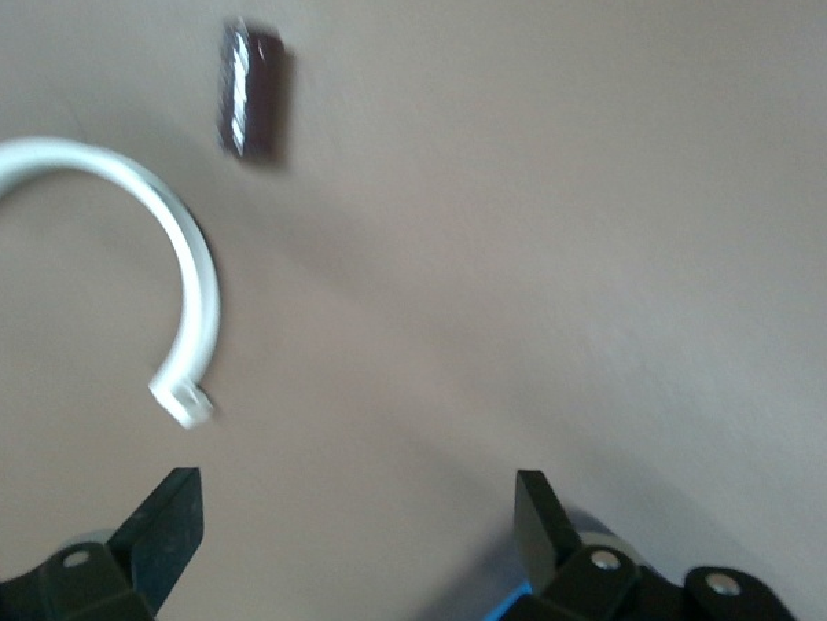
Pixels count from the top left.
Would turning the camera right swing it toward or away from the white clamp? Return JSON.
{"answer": "away from"}
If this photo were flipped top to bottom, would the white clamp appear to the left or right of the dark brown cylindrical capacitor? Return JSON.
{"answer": "left"}
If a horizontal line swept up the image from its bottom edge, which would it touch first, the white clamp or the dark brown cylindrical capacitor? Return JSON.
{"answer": "the white clamp"}
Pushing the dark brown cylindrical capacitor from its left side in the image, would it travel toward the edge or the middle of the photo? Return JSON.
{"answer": "the middle"}
